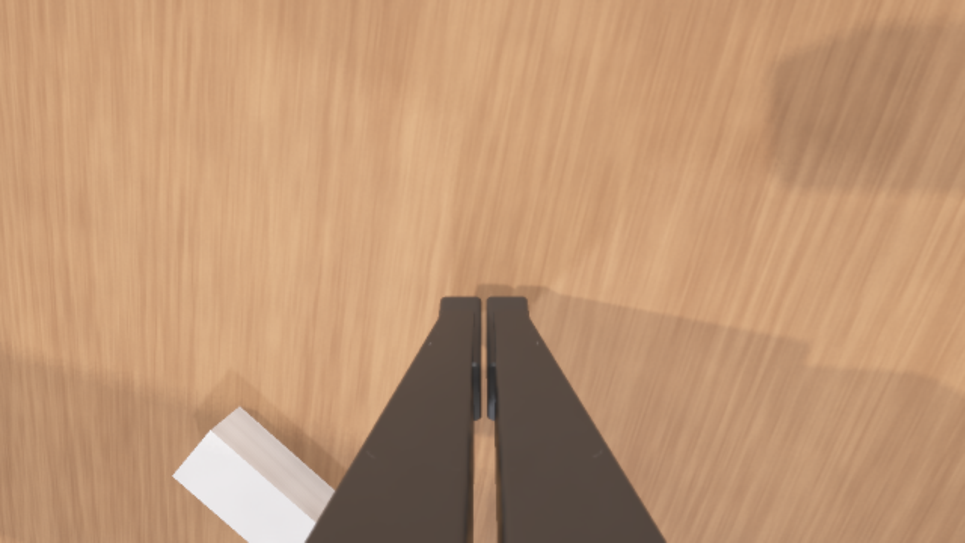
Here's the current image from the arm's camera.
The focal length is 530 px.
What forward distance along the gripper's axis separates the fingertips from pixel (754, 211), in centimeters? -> About 0.5 centimeters.
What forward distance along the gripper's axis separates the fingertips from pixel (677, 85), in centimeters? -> About 1.6 centimeters.
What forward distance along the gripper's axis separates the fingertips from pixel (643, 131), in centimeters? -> About 1.4 centimeters.
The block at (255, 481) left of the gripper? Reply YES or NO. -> YES
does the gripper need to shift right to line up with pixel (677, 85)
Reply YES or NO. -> YES
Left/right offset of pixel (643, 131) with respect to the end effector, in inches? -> That's 1.4 inches right.
